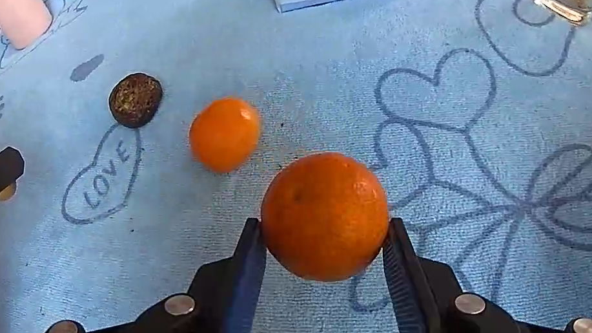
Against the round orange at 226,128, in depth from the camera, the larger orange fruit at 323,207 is closer.
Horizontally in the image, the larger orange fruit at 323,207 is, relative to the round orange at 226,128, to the right.
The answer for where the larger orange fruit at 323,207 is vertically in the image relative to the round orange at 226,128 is down.
